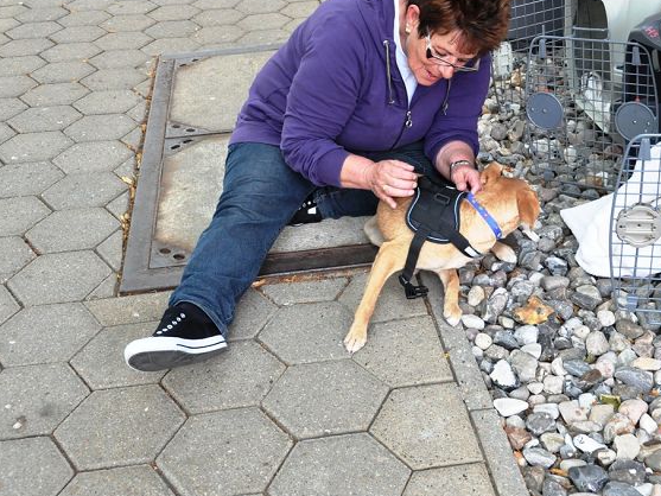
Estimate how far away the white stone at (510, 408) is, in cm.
217.0
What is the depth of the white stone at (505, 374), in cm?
227.3
